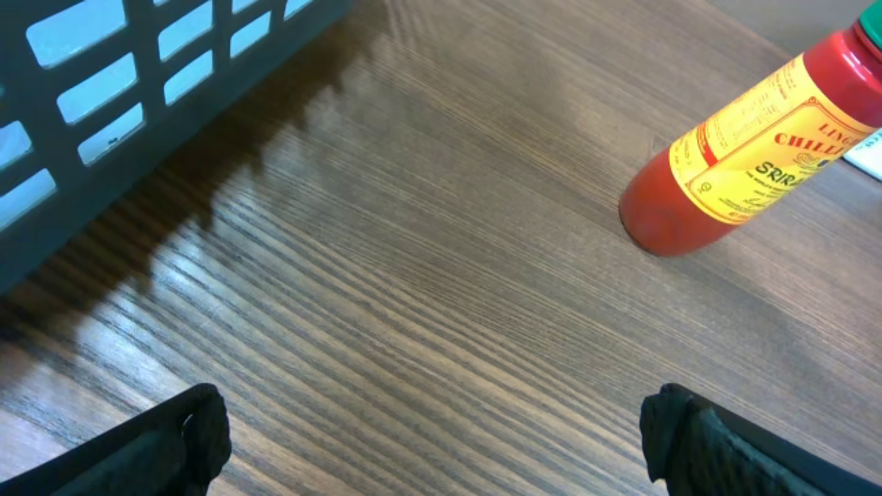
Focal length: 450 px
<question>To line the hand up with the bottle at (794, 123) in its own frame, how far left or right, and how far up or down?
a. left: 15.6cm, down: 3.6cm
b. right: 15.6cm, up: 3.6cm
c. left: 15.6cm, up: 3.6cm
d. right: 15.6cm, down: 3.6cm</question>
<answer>b. right: 15.6cm, up: 3.6cm</answer>
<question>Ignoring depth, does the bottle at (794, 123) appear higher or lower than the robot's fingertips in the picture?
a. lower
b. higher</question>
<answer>b. higher</answer>
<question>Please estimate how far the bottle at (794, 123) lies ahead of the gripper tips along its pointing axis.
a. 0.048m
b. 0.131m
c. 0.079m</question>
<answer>b. 0.131m</answer>
